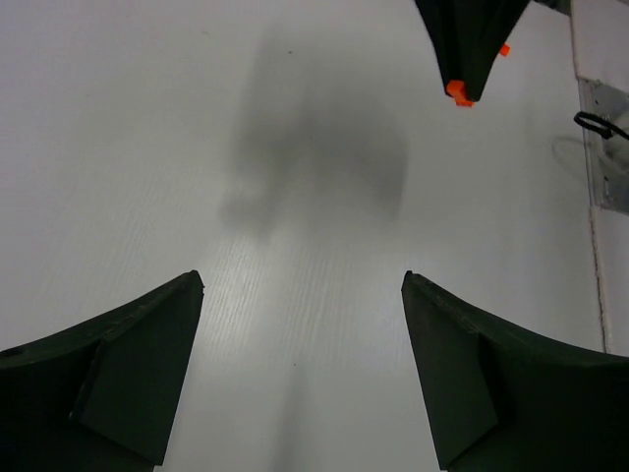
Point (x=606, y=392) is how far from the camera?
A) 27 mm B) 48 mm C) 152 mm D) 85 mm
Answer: B
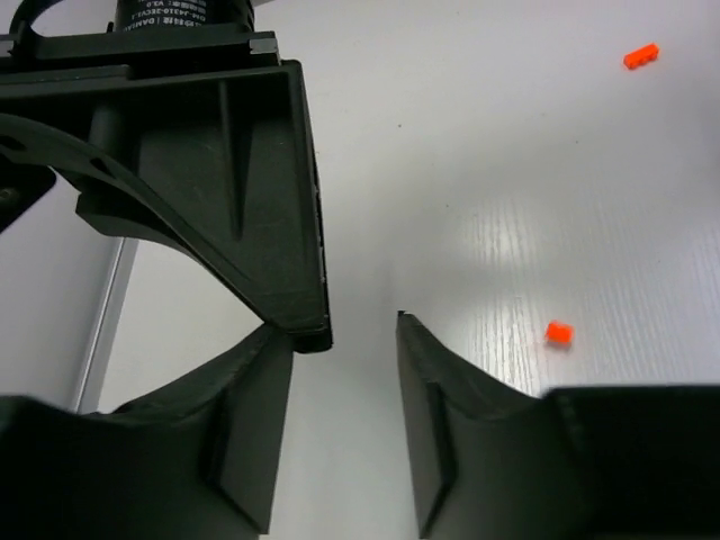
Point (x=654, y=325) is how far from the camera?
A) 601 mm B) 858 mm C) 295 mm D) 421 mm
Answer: C
